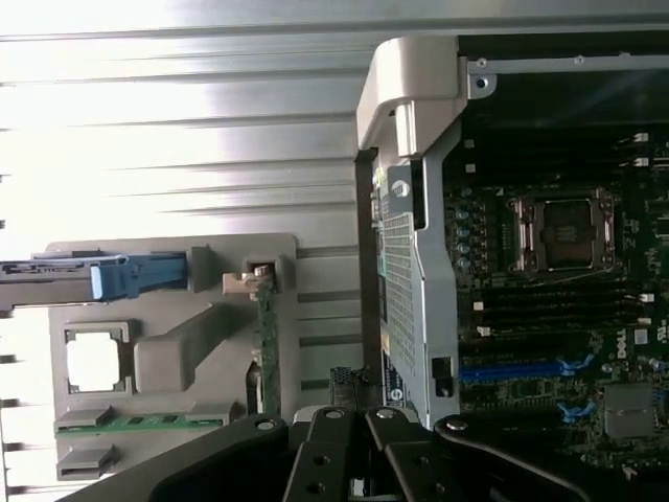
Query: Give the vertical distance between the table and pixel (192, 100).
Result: Roughly 0.000 m.
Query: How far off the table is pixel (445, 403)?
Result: Roughly 0.166 m.
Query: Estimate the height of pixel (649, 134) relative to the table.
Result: Roughly 0.015 m.
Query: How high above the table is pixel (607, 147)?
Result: Roughly 0.019 m.
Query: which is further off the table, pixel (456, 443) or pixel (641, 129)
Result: Pixel (456, 443).
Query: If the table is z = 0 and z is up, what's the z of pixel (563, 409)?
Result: Roughly 0.022 m.
